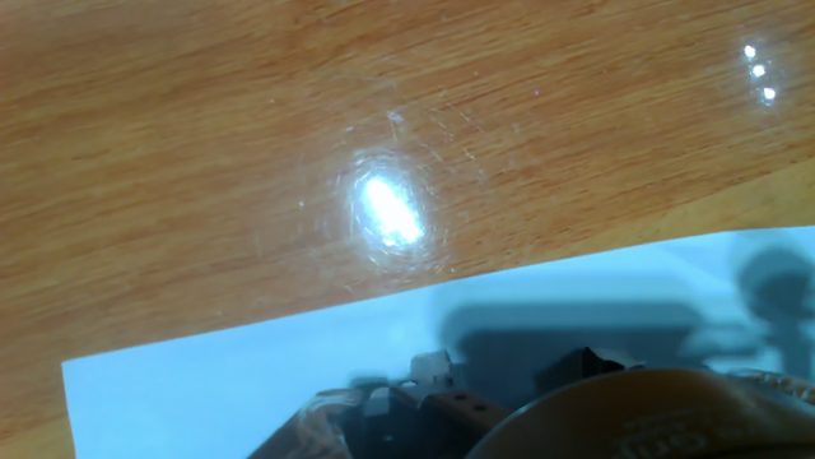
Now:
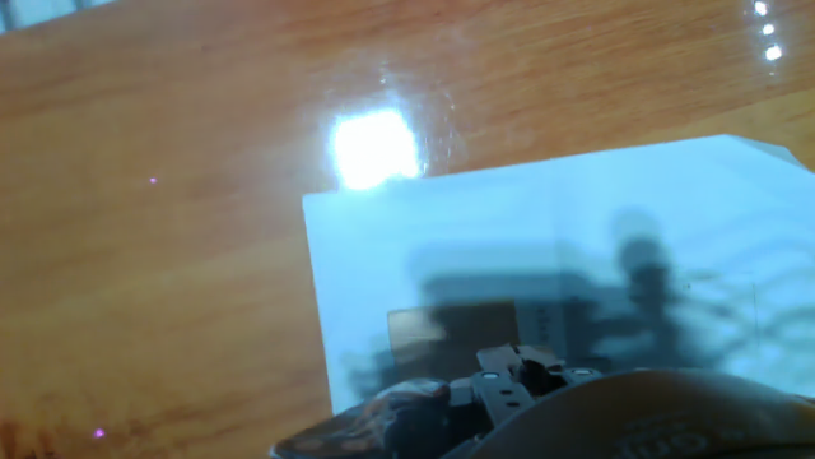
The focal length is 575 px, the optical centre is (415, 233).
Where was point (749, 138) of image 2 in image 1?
[771, 227]
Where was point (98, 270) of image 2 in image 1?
out of view
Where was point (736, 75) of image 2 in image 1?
[740, 132]
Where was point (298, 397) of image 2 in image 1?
out of view
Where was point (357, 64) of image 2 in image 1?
[146, 151]
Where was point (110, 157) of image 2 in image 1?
out of view
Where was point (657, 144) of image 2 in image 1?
[626, 246]
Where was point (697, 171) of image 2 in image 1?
[694, 285]
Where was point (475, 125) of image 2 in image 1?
[336, 233]
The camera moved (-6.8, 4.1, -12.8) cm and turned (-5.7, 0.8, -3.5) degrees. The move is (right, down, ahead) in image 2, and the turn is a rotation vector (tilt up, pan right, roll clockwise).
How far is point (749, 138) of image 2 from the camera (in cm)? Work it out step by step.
Match in image 1: (771, 227)
Lens distortion: small
With the camera's turn undone = (771, 227) rotated by (5.7, -0.8, 3.5) degrees = (763, 191)
Shift in y = 191 - 138 = 53 px
Pixels from centre = 191 - 233 = -42 px
Depth = (focal length * move down - pixels from centre * move ahead) / shift = (575 * 4.1 - (-42) * (-12.8)) / 53 = (2357.5 - 537.6) / 53 = 1819.9 / 53 = 34.3 cm
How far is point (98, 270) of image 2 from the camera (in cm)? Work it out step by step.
Match in image 1: out of view, so can't triangulate
Estimated depth ~ 34.6 cm
